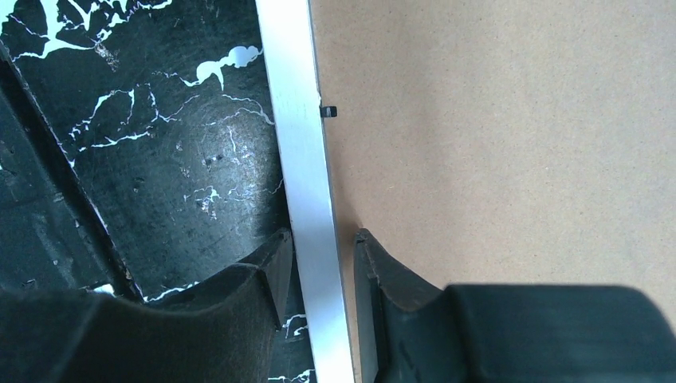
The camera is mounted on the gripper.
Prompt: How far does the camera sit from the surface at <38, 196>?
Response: I'd estimate 0.160 m.

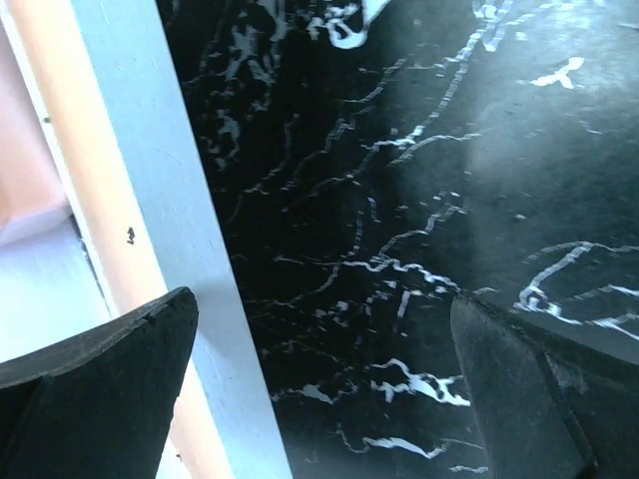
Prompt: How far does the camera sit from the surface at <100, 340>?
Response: I'd estimate 0.095 m.

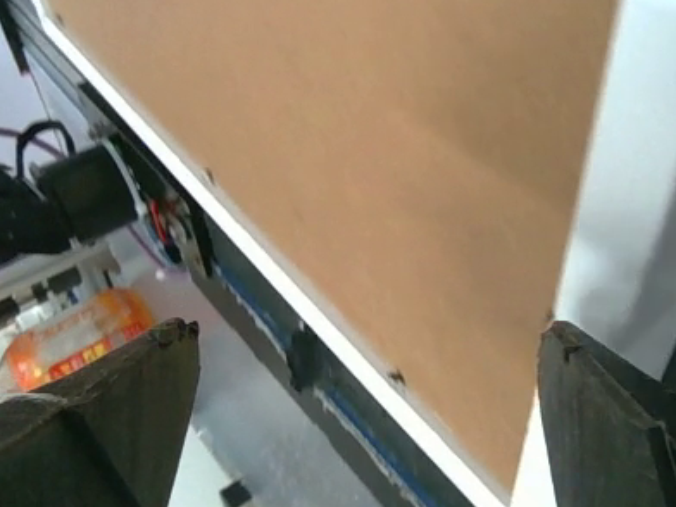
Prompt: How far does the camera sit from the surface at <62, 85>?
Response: I'd estimate 0.672 m.

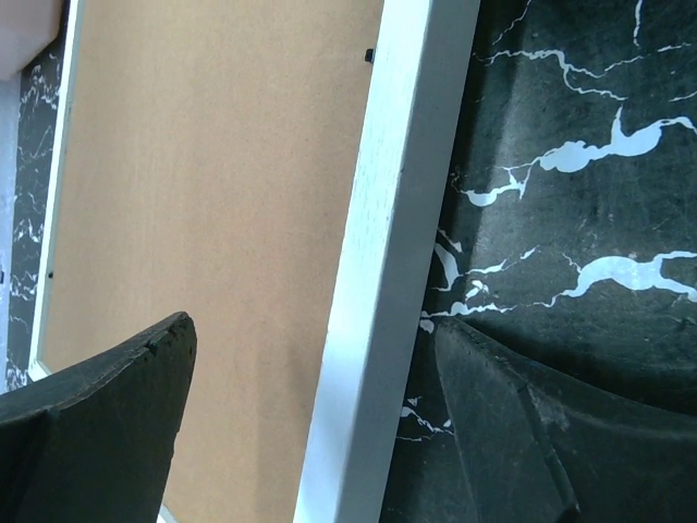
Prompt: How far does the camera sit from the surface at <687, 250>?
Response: I'd estimate 0.113 m.

